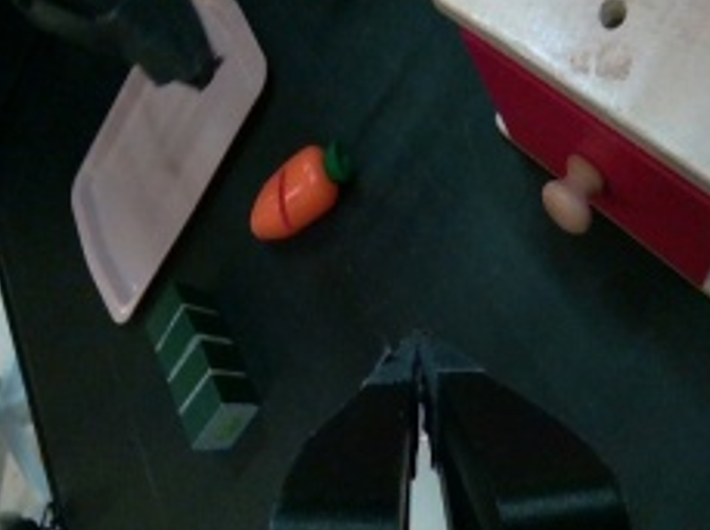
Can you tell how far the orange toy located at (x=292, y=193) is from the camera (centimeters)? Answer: 33.5 cm
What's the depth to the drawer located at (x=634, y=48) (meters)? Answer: 0.161 m
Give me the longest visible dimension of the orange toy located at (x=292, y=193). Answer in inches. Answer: 3.0 in
